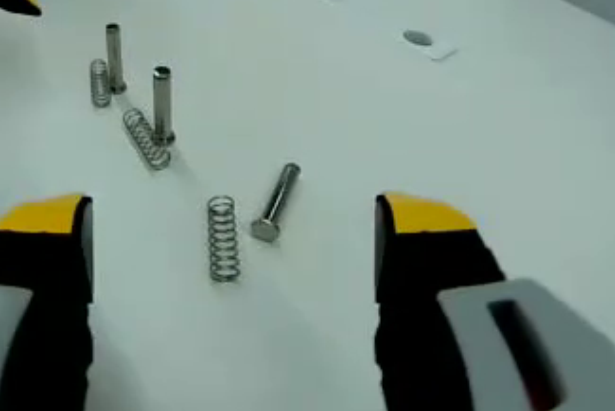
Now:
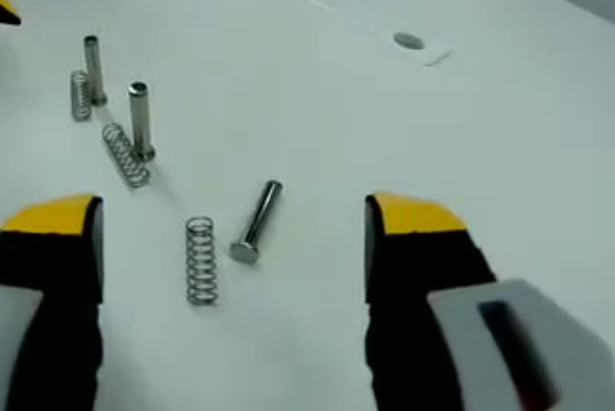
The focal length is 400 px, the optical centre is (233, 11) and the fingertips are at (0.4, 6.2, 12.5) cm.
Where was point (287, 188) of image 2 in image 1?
[304, 171]
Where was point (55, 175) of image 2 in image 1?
[71, 161]
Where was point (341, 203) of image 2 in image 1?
[356, 188]
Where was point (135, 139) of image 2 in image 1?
[156, 123]
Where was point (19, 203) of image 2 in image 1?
[14, 200]
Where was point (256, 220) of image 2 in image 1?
[275, 200]
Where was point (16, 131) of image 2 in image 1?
[34, 118]
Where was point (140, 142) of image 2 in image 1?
[161, 127]
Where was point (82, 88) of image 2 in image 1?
[101, 76]
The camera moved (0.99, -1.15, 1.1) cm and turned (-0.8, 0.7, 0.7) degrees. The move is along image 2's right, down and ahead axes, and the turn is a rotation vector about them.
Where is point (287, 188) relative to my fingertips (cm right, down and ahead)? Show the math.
Same point in image 1: (304, 171)
Lens distortion: too large to triangulate
Estimated depth ≈ 24.2 cm
Right of the camera ≈ 3.5 cm
Down from the camera ≈ 11.6 cm
Offset = (right, down, depth) − fingertips = (3.5, 11.6, 24.2) − (0.4, 6.2, 12.5) = (3.1, 5.4, 11.7) cm
Would closing now pinch that exact spot? no
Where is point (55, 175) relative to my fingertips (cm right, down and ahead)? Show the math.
Same point in image 1: (71, 161)
Lens distortion: too large to triangulate
Estimated depth ≈ 23.1 cm
Right of the camera ≈ -11.8 cm
Down from the camera ≈ 10.9 cm
Offset = (right, down, depth) − fingertips = (-11.8, 10.9, 23.1) − (0.4, 6.2, 12.5) = (-12.2, 4.7, 10.6) cm
Would closing now pinch that exact spot? no
